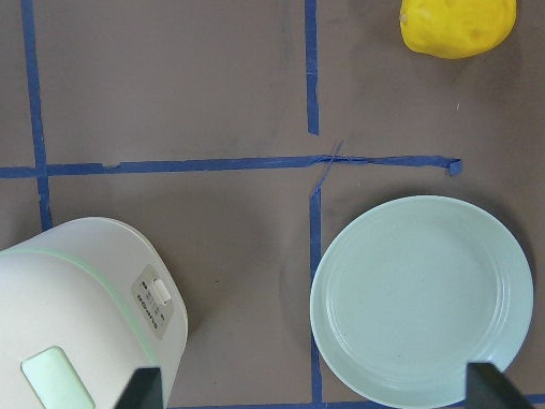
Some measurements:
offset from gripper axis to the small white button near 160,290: 101 mm to the left / 41 mm down
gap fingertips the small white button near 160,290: 250 mm
